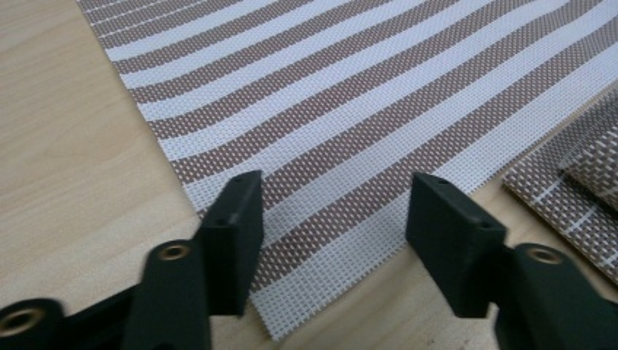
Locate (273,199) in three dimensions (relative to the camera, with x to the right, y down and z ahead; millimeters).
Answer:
(-13, 9, 117)

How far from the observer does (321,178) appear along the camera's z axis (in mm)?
121

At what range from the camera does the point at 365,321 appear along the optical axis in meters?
0.097

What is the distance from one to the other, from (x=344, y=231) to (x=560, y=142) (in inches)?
3.55

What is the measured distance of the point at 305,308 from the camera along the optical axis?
0.323 feet

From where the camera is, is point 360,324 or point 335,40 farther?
point 335,40

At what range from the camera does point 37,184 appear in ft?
0.391

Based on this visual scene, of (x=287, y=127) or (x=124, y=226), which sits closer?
(x=124, y=226)

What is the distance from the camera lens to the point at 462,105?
14.0 centimetres

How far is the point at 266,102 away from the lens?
5.49 inches

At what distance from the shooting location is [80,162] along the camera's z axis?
4.88 inches

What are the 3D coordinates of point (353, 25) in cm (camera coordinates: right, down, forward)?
(2.3, -7.9, 16.6)

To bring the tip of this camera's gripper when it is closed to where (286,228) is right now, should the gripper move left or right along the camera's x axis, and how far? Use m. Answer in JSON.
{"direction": "left", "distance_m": 0.018}

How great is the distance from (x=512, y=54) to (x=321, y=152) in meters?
0.113

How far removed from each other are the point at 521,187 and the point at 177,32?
0.560 feet

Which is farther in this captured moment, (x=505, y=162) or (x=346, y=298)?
(x=505, y=162)

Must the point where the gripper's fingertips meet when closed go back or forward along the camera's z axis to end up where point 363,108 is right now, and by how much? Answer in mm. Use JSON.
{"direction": "forward", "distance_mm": 25}

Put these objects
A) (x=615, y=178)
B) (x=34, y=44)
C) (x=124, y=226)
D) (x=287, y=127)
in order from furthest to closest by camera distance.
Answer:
(x=34, y=44)
(x=287, y=127)
(x=124, y=226)
(x=615, y=178)

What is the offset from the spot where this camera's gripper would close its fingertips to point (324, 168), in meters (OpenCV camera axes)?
(-0.004, -0.010, 0.010)

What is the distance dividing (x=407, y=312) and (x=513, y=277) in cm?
4.5

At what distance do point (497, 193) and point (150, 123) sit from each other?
0.142 metres

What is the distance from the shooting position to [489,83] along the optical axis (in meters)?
0.147

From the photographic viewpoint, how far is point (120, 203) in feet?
0.379

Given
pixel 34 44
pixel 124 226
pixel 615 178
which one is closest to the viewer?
pixel 615 178

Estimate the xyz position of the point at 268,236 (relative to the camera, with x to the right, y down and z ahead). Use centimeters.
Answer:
(-1.4, 2.1, 11.0)

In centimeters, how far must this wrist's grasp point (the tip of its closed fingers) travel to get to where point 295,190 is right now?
1.6

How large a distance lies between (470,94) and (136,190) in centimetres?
14.7
